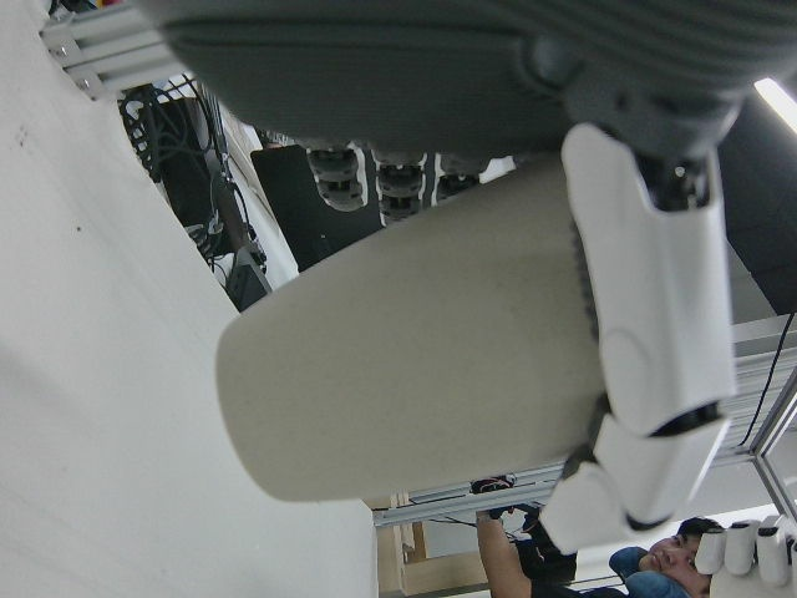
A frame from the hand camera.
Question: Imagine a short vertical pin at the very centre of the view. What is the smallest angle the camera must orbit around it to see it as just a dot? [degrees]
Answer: 84°

